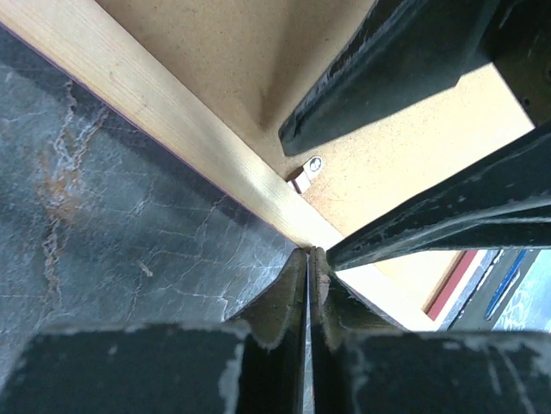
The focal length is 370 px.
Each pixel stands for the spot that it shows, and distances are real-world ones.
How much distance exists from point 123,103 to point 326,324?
6.7 centimetres

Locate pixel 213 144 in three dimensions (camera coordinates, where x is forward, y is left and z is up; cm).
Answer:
(10.5, 1.7, 1.7)

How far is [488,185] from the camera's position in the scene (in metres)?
0.07

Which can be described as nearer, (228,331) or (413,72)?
(228,331)

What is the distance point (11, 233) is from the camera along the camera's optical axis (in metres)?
0.10

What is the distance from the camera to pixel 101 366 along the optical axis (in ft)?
0.11

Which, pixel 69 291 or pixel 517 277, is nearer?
pixel 69 291

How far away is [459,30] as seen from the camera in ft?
0.30

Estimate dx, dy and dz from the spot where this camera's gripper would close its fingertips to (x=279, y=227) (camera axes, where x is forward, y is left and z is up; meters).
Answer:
(-0.017, 0.011, 0.012)

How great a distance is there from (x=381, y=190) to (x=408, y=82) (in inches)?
3.16

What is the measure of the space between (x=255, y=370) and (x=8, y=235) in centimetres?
9.2

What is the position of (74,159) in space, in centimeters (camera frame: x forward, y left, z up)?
(10.6, 5.4, 1.3)

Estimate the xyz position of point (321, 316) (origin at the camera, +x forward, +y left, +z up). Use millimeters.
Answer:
(79, -10, -24)

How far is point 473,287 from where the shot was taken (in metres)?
0.34

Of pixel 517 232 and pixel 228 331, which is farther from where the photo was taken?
pixel 517 232

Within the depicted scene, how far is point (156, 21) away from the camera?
0.314 feet

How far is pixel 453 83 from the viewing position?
0.11 m

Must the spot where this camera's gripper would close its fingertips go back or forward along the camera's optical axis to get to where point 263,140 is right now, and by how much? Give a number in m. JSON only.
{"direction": "back", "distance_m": 0.022}

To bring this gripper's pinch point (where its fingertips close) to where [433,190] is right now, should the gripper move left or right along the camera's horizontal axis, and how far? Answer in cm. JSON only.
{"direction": "right", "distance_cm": 2.3}

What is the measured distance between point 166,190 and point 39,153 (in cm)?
3.5

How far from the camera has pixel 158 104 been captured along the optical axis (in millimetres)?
93

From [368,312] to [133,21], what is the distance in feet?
0.29

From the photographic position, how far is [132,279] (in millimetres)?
129

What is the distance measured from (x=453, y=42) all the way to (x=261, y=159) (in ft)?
0.21

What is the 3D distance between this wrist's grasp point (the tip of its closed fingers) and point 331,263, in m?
0.04

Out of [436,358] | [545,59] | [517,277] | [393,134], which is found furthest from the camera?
[517,277]

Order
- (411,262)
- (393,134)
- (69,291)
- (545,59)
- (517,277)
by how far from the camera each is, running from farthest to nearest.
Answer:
(517,277) > (411,262) > (393,134) > (69,291) > (545,59)
